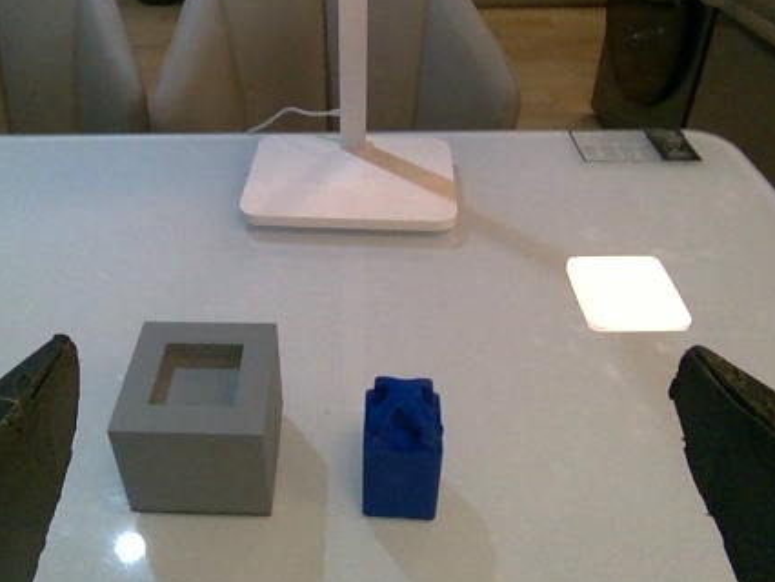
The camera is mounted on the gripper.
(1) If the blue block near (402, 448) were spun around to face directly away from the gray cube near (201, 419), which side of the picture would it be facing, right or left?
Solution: Right
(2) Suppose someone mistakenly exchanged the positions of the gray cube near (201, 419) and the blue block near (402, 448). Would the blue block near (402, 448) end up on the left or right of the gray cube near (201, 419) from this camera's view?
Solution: Left
